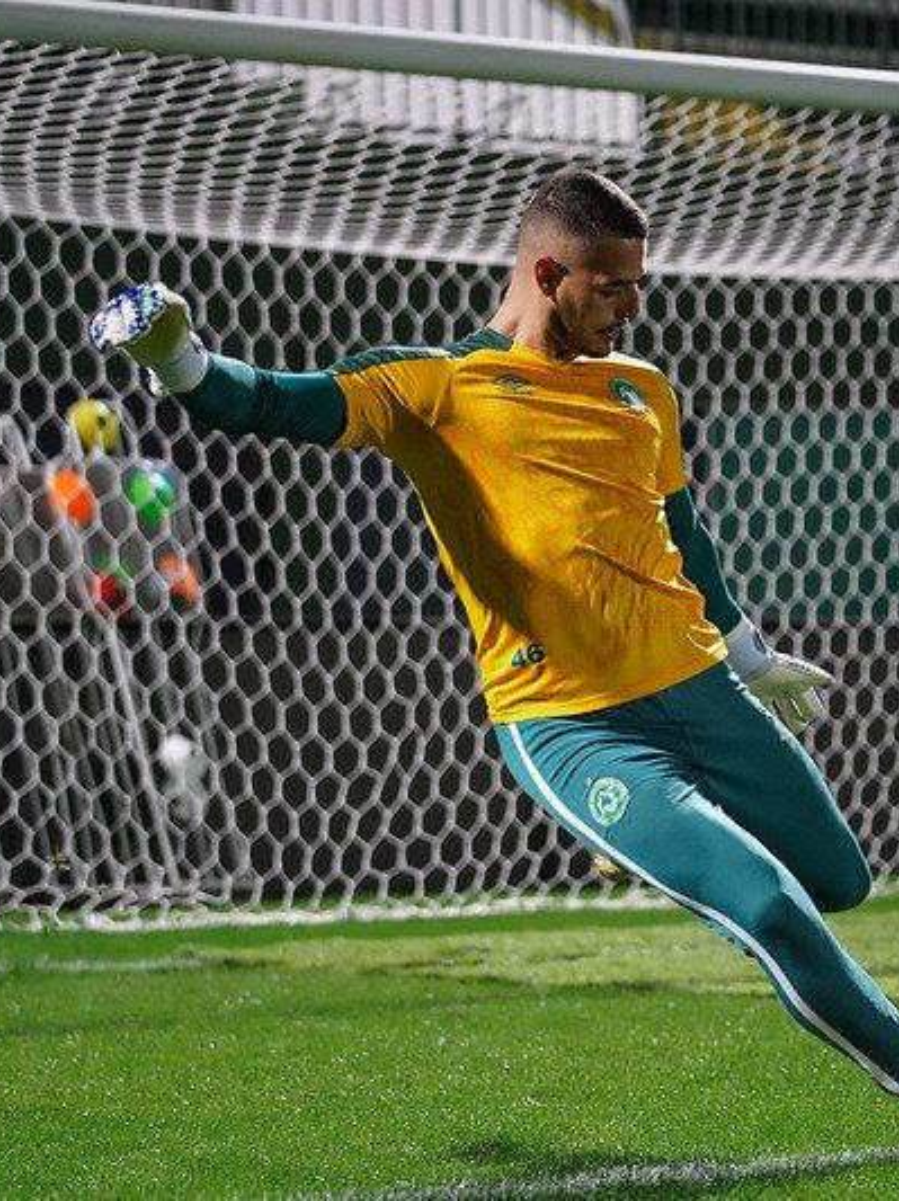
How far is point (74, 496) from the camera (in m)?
15.133
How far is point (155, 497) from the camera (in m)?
15.461
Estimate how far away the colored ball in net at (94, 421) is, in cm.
1546.9
